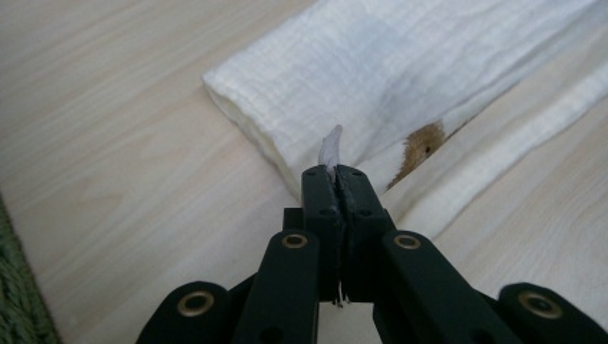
1. Distance of the surface at (138, 89) from camera < 40 cm? True or false?
True
2. Roughly how far is the surface at (294, 123) from the surface at (294, 169) in the actual scene?
About 2.9 cm
3. Roughly how far is the surface at (276, 231) from the surface at (162, 273) in the actual scene?
About 5.7 cm
